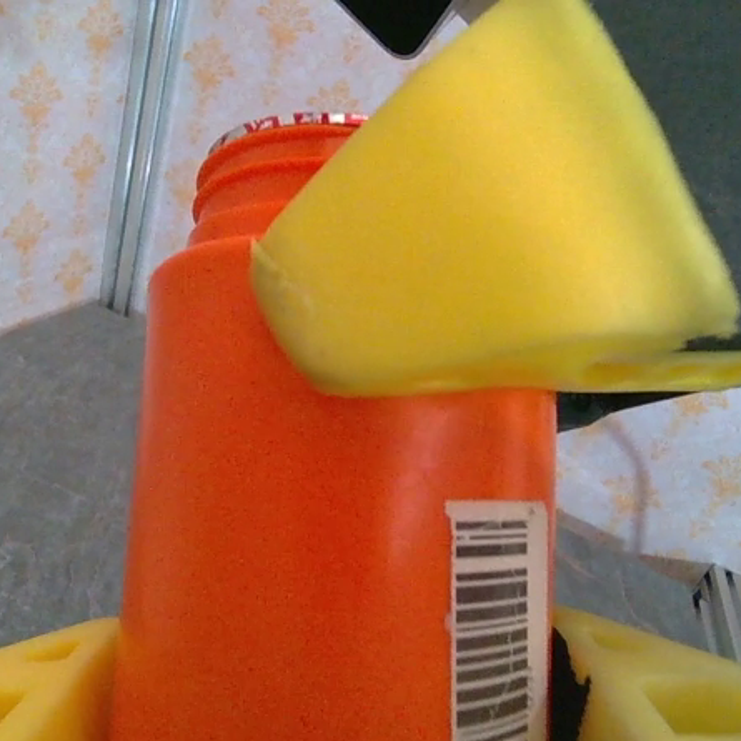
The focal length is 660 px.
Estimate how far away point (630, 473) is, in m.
0.669
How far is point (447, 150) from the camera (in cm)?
5.6
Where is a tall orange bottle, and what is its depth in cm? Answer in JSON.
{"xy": [338, 606], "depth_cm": 6.1}
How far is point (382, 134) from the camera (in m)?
0.058
